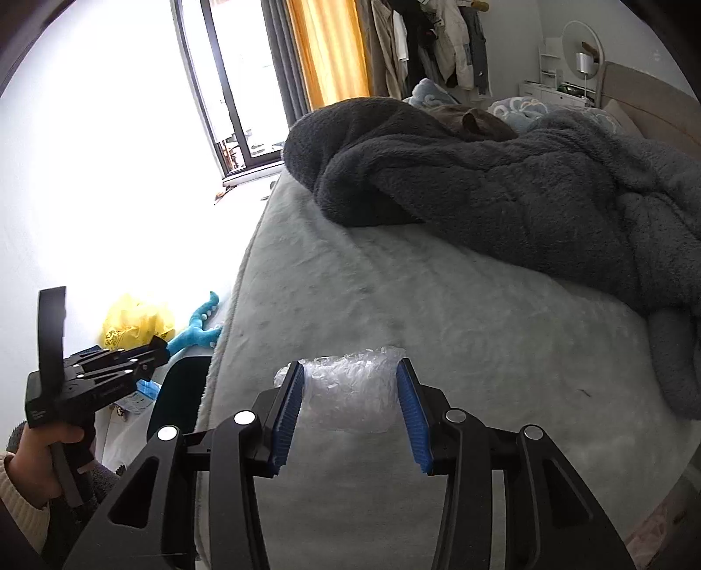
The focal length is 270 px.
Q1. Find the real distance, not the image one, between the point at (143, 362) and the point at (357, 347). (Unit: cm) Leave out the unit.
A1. 20.9

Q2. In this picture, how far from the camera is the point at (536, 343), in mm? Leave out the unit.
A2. 194

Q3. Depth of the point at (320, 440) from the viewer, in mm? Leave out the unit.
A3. 167

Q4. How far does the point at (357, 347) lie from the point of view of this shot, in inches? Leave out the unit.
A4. 8.6

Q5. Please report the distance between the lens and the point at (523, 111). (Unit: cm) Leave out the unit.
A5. 56.4

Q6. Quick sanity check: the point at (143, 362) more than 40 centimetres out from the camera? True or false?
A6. False.

